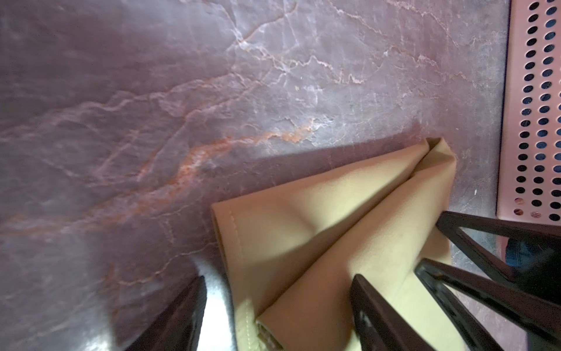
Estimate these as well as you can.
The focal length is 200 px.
### Please report the distance between the lens and the point at (151,182).
8.6cm

### Is the point at (147,179) located more distant from the camera compared to the point at (400,132)?
no

### what is distance of the point at (119,70) to the camera
7.9cm

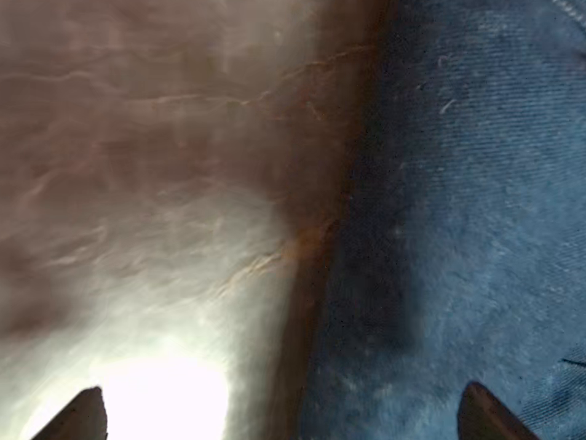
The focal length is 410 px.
### Please report the distance between the lens and the point at (108,384).
12.4cm

### Is the point at (361,25) located more distant from the camera compared to the point at (430,104)?
yes

### what is distance of the point at (80,328) to the camera
11.8cm

